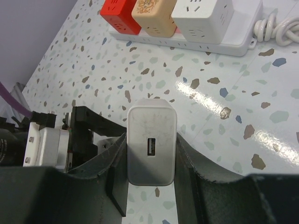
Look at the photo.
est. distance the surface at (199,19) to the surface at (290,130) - 178 mm
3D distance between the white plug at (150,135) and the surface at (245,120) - 188 mm
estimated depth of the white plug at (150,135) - 116 mm
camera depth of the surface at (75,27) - 558 mm
